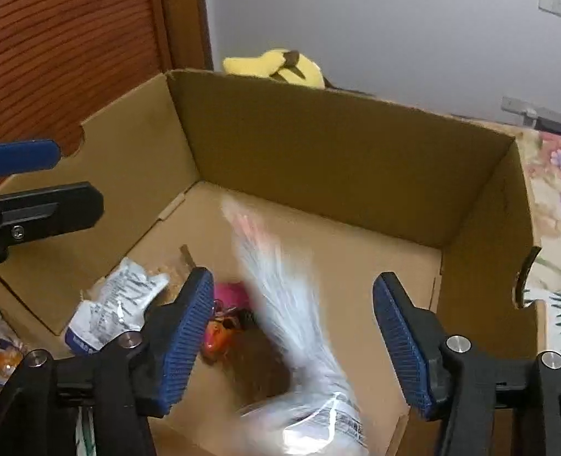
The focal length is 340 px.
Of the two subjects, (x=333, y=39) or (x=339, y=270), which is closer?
(x=339, y=270)

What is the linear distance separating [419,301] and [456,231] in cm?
6.7

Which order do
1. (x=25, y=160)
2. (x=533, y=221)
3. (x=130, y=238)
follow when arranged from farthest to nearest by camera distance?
1. (x=130, y=238)
2. (x=25, y=160)
3. (x=533, y=221)

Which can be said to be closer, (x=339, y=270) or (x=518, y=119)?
(x=339, y=270)

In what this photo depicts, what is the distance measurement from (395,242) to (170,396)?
0.825 ft

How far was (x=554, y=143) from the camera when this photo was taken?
80.0cm

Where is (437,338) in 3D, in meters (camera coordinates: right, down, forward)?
(0.042, 0.032, 0.083)

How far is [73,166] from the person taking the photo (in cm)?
22.6

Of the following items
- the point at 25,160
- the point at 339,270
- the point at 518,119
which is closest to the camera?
the point at 25,160

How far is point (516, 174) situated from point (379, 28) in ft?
5.594

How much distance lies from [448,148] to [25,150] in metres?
0.277

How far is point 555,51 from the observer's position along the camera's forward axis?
43.96 inches

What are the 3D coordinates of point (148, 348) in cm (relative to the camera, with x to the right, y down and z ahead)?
(-3.4, 3.2, 8.0)

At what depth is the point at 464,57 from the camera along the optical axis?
1.400 metres

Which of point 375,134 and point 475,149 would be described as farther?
point 375,134

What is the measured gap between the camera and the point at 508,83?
137.6cm

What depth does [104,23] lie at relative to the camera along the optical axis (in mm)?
700

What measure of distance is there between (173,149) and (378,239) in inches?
8.40

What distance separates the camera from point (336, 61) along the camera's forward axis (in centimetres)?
172.8

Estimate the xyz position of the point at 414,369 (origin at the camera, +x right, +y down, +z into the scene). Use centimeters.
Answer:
(3.4, 3.8, 7.9)

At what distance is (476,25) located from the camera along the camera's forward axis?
49.11 inches

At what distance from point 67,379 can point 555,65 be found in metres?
2.024

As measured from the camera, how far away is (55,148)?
0.168 meters
